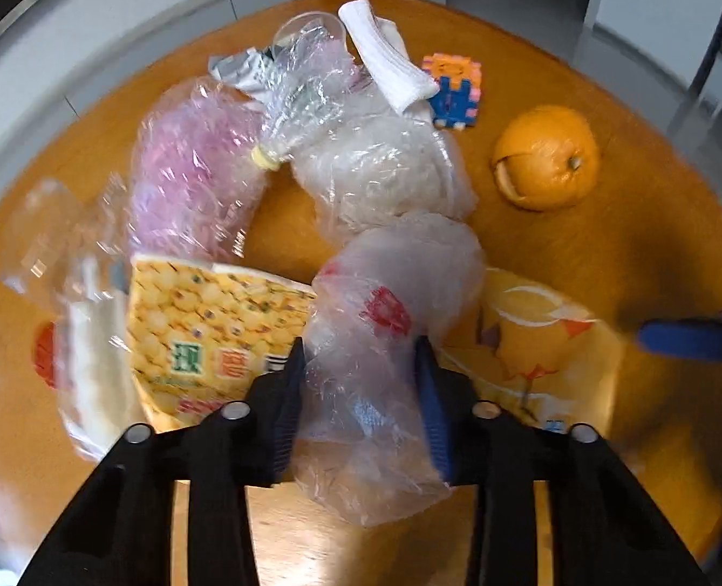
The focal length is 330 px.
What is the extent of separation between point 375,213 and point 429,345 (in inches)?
2.34

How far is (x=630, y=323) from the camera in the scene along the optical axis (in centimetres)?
13.8

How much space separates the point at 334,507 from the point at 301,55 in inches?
7.37

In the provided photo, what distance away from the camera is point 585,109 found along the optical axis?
20.9cm

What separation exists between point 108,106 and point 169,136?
0.320 m

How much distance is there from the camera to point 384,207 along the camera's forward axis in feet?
0.422

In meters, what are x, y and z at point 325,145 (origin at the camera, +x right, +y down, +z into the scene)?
(-0.015, -0.063, 0.133)

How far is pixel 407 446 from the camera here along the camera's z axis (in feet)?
0.276

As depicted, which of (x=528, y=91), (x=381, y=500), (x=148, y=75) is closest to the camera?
(x=381, y=500)

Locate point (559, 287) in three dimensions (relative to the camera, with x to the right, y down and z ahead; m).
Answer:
(0.103, -0.002, 0.151)

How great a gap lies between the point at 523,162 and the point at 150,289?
0.174 metres

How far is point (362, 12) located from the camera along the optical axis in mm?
116

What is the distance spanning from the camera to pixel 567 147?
0.404 feet

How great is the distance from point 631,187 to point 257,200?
25.0cm

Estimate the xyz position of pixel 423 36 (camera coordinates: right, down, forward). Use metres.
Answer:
(0.064, -0.261, 0.262)

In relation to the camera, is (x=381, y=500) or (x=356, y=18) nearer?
(x=381, y=500)

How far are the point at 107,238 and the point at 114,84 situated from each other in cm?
96.8

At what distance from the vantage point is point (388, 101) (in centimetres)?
12.4

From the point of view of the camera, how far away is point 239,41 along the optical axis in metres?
0.295

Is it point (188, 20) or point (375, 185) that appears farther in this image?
point (188, 20)

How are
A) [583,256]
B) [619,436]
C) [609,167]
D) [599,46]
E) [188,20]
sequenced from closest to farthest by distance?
[619,436] < [583,256] < [609,167] < [188,20] < [599,46]

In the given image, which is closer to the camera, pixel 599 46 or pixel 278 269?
pixel 278 269

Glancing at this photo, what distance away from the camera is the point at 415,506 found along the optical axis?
0.080 m
